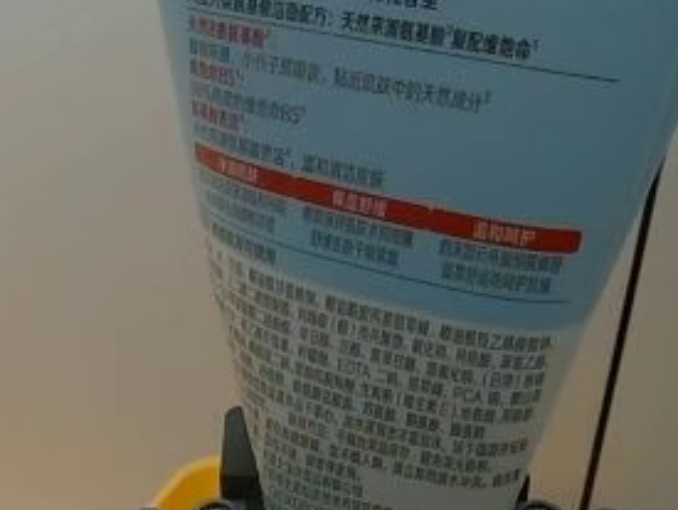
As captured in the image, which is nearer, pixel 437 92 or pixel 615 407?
pixel 437 92

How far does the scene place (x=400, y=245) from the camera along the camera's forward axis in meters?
0.12

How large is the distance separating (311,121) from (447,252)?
0.93 inches

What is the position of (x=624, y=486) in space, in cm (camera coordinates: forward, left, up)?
(41.7, -12.2, -9.9)

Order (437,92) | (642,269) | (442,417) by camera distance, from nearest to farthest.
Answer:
(437,92), (442,417), (642,269)

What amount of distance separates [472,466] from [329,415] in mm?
22

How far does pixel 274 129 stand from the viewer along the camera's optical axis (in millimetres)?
125

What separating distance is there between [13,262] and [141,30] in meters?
0.12

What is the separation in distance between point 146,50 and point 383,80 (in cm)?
30.9

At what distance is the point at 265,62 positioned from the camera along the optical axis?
0.12 metres

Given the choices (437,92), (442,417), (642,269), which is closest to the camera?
(437,92)

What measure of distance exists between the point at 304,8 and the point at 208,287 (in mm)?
312

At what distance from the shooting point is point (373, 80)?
0.12 metres

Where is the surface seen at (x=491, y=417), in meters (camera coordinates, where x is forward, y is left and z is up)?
(0.135, -0.021, -0.023)

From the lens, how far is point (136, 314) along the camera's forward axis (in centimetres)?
42.6

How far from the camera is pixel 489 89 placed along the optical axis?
112mm

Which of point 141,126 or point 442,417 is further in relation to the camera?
point 141,126

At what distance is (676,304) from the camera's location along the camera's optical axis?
0.40 meters

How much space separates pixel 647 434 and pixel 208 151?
32.9 cm

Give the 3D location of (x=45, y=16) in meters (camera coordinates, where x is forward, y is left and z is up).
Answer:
(0.407, 0.124, 0.102)

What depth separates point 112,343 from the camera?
1.410 ft

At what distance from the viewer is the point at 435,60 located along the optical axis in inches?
4.42
